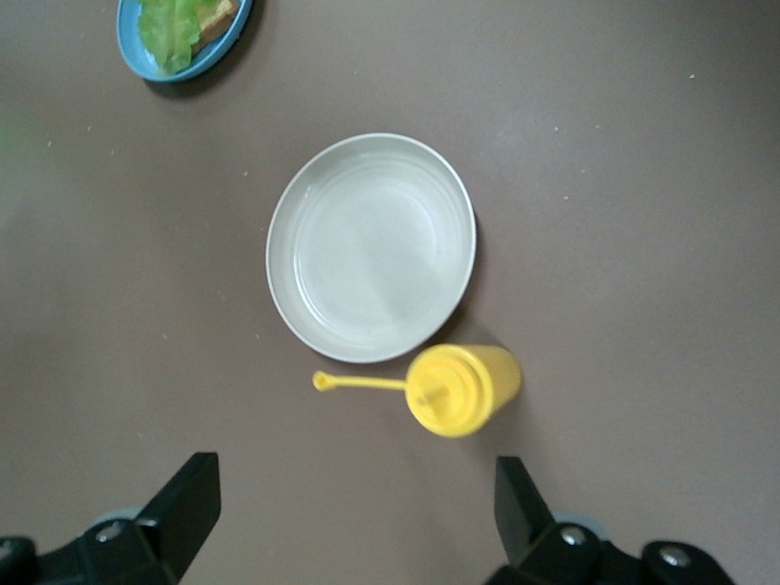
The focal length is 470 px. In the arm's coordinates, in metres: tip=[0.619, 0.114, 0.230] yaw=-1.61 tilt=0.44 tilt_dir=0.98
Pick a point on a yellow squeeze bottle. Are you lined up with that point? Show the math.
Yellow squeeze bottle: pixel (456, 386)
Where the gripper would land: (428, 429)
Error right in the picture ≈ 0.015 m
Error up in the picture ≈ 0.021 m
Picture right, in the arm's axes = (cos(yaw), sin(yaw)) = (cos(-1.61), sin(-1.61)) = (-0.039, -0.999)
Picture up, in the arm's axes = (-sin(yaw), cos(yaw)) = (0.999, -0.039)
Move = error right × picture right + error up × picture up = 0.015 × (-0.039, -0.999) + 0.021 × (0.999, -0.039) = (0.020, -0.016) m
New position = tip + move = (0.619, 0.114) + (0.020, -0.016) = (0.639, 0.098) m
Length of the move = √(0.020² + (-0.016)²) = 0.026 m
Lined up (within 0.02 m)? 0.026 ≥ 0.02, so no
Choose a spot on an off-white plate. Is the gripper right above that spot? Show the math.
Off-white plate: pixel (372, 246)
Where the gripper would land: (428, 429)
Error right in the picture ≈ -0.094 m
Error up in the picture ≈ 0.128 m
Picture right, in the arm's axes = (cos(yaw), sin(yaw)) = (cos(-1.61), sin(-1.61)) = (-0.039, -0.999)
Picture up, in the arm's axes = (-sin(yaw), cos(yaw)) = (0.999, -0.039)
Move = error right × picture right + error up × picture up = -0.094 × (-0.039, -0.999) + 0.128 × (0.999, -0.039) = (0.132, 0.089) m
New position = tip + move = (0.619, 0.114) + (0.132, 0.089) = (0.751, 0.203) m
Length of the move = √(0.132² + 0.089²) = 0.159 m
Lined up (within 0.02 m)? 0.159 ≥ 0.02, so no
